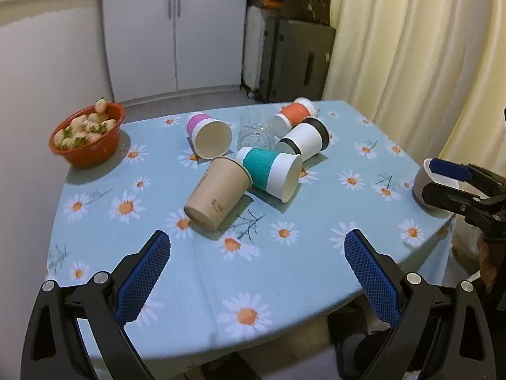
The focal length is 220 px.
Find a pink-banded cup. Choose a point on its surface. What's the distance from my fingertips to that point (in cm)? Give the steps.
Where the fingertips would meet: at (258, 228), depth ≈ 13.1 cm
Pink-banded cup: at (208, 137), depth ≈ 37.4 cm
Forward = object depth − fingertip depth = 37.4 − 13.1 = 24.3 cm
Right of the fingertips ≈ -8.7 cm
Down from the fingertips ≈ -9.4 cm
Total distance = √(forward² + right² + down²) = √(24.3² + (-8.7)² + (-9.4)²) = 27.5 cm
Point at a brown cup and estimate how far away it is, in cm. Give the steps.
Position in the image: (217, 194)
Edges: (197, 225), (238, 163)
Size in the image = √((238 − 197)² + (225 − 163)²) = 74 px
Actual size ≈ 10.1 cm
Depth = focal length × actual size ÷ size in the image = 220 × 10.1 ÷ 74 = 30.0 cm
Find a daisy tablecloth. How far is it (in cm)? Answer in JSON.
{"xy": [285, 264], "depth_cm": 26.4}
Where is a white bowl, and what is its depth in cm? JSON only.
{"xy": [419, 178], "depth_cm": 35.1}
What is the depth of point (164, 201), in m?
0.319
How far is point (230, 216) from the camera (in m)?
0.314
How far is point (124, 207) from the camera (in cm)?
29.8
